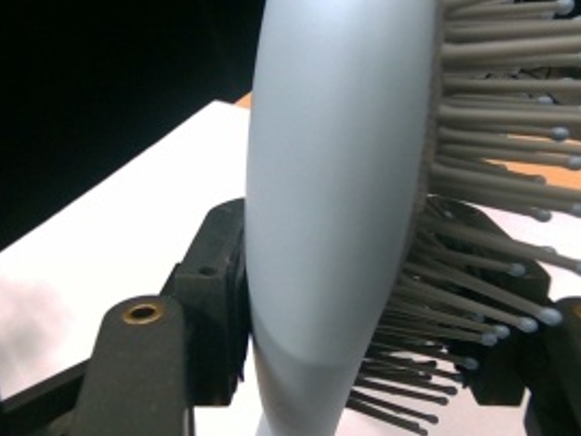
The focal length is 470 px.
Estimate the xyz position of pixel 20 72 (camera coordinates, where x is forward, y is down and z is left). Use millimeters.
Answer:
(1017, -311, 575)

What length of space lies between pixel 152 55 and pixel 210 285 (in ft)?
4.25

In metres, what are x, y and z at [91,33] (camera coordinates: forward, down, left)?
(1.110, -0.431, 0.463)

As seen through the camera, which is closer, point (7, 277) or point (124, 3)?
point (7, 277)

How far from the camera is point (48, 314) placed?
1.387 feet

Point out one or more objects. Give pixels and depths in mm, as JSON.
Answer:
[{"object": "hairbrush", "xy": [338, 182], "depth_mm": 52}]

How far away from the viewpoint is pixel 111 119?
120.6cm

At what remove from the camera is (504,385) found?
8.0 centimetres

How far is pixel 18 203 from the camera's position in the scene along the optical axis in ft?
3.58

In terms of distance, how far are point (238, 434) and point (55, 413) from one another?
25.3 cm

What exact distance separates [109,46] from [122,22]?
67 millimetres

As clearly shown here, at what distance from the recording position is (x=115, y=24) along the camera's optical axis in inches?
45.10

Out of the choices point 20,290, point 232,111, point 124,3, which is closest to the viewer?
point 20,290

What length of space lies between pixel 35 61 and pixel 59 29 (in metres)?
0.09

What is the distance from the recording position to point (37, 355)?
0.39m

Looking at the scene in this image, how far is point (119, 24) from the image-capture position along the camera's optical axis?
3.789ft

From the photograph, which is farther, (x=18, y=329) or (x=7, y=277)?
(x=7, y=277)

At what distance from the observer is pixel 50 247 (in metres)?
0.50
